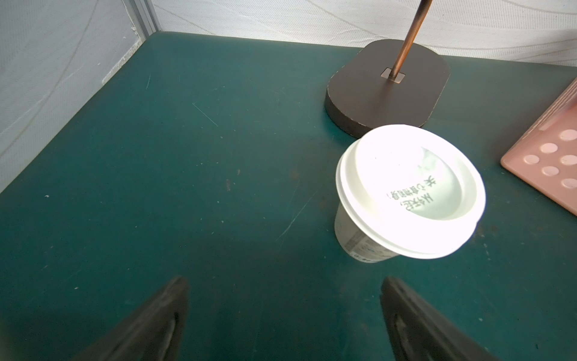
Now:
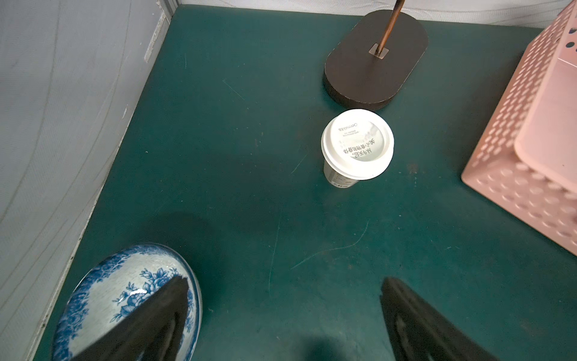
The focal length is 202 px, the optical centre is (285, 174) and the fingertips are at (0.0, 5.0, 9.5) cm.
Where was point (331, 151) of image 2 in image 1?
[359, 193]
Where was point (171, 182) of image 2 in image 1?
[69, 249]
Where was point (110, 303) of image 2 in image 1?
out of view
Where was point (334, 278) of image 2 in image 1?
out of view
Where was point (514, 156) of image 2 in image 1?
out of view
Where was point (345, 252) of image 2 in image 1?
out of view
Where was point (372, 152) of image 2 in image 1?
[434, 201]
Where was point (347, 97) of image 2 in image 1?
[361, 123]
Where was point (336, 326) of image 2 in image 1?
out of view
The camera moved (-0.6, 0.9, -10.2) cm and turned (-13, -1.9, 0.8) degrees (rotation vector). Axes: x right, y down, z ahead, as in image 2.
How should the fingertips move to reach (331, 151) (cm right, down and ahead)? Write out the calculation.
Match in image 1: (359, 193)
Lens distortion: small
Without the rotation = (359, 193) rotated by (13, 1.9, -0.8) degrees = (367, 146)
Parallax in x = 367 - 331 = 36 px
Pixels from centre = 367 - 285 = 82 px
Depth = (focal length * move right - pixels from centre * move ahead) / parallax = (202 * (-0.6) - 82 * (-10.2)) / 36 = (-121.2 - (-836.4)) / 36 = 715.2 / 36 = 19.9 cm
Right of the camera: about 4.6 cm
Down from the camera: about -2.1 cm
Offset = (right, down, depth) - fingertips = (4.6, -2.1, 19.9) - (0.0, 5.0, 9.5) = (4.6, -7.1, 10.4) cm
Would the fingertips close on that exact spot? no
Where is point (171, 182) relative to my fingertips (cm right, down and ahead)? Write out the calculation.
Match in image 1: (69, 249)
Lens distortion: small
Without the rotation = (69, 249) rotated by (13, 1.9, -0.8) degrees = (95, 201)
Parallax in x = 95 - 171 = -76 px
Pixels from centre = 95 - 285 = -190 px
Depth = (focal length * move right - pixels from centre * move ahead) / parallax = (202 * (-0.6) - (-190) * (-10.2)) / (-76) = (-121.2 - 1938) / (-76) = -2059.2 / (-76) = 27.1 cm
Right of the camera = (x - centre x) * depth / focal length = (171 - 285) * 27.1 / 202 = -15.3 cm
Down from the camera = (y - centre y) * depth / focal length = (182 - 174) * 27.1 / 202 = 1.1 cm
Offset = (right, down, depth) - fingertips = (-15.3, 1.1, 27.1) - (0.0, 5.0, 9.5) = (-15.3, -3.9, 17.6) cm
Would the fingertips close on that exact spot? no
